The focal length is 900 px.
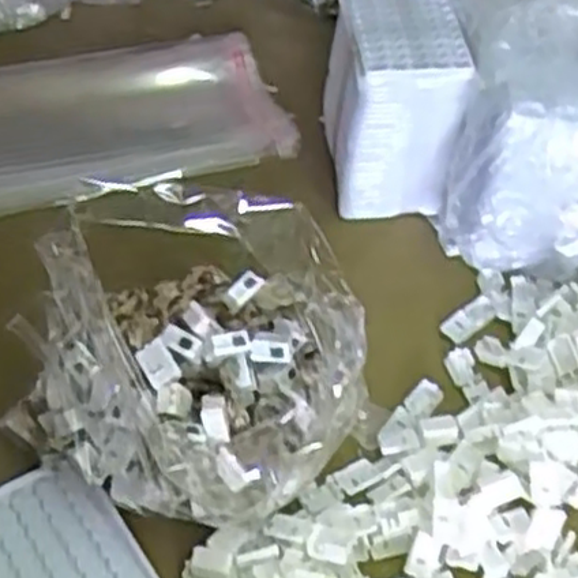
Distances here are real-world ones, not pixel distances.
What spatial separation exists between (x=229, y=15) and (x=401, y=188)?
13.25 inches

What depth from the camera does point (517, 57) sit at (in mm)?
652

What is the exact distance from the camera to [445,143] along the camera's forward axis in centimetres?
71.2

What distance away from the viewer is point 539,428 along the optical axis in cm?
61.8

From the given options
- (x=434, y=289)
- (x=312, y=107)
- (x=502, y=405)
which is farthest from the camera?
(x=312, y=107)

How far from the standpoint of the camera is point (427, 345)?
69.3cm

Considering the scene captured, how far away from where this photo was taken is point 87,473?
22.44 inches

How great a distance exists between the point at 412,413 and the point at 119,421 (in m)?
0.210

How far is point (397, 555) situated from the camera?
588mm

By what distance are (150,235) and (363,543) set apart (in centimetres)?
24.2

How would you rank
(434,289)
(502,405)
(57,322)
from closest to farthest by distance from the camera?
(57,322), (502,405), (434,289)

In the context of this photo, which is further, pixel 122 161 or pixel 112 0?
pixel 112 0

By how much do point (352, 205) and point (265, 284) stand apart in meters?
0.192

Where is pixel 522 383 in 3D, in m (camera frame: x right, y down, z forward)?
(0.171, 0.069, 0.663)

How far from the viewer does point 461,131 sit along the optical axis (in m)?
0.696

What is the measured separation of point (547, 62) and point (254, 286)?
10.91 inches

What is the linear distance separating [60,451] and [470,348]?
0.307 m

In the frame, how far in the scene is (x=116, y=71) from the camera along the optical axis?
0.848 metres

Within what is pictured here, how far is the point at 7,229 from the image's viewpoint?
28.97 inches

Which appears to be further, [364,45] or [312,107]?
[312,107]

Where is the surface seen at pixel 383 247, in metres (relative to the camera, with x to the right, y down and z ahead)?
(0.082, -0.036, 0.774)

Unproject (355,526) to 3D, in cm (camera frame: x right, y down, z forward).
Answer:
(4.1, 14.8, 57.5)

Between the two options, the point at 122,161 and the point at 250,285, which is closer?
the point at 250,285
